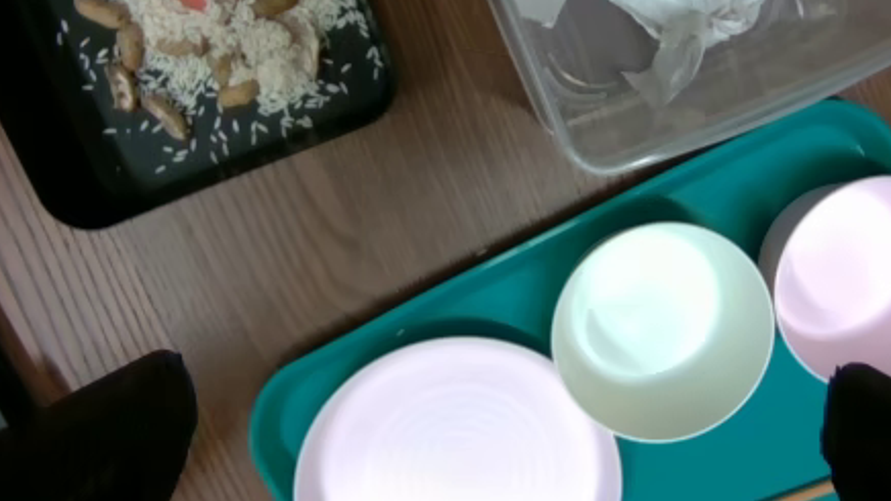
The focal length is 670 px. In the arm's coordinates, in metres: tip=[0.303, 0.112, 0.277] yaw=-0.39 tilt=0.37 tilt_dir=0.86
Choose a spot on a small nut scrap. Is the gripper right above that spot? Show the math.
Small nut scrap: pixel (156, 105)
Going straight down, the gripper lands at: (451, 161)
Offset right in the picture ≈ -0.156 m
Offset up in the picture ≈ 0.031 m
Picture right, in the arm's axes = (cos(yaw), sin(yaw)) = (cos(-0.39), sin(-0.39)) = (0.925, -0.380)
Picture up, in the arm's axes = (-sin(yaw), cos(yaw)) = (0.380, 0.925)
Move = offset right × picture right + offset up × picture up = -0.156 × (0.925, -0.380) + 0.031 × (0.380, 0.925) = (-0.133, 0.088) m
New position = tip + move = (0.303, 0.112) + (-0.133, 0.088) = (0.170, 0.200) m
Distance to move = √((-0.133)² + 0.088²) = 0.159 m
Lined up (within 0.02 m)? 0.159 ≥ 0.02, so no
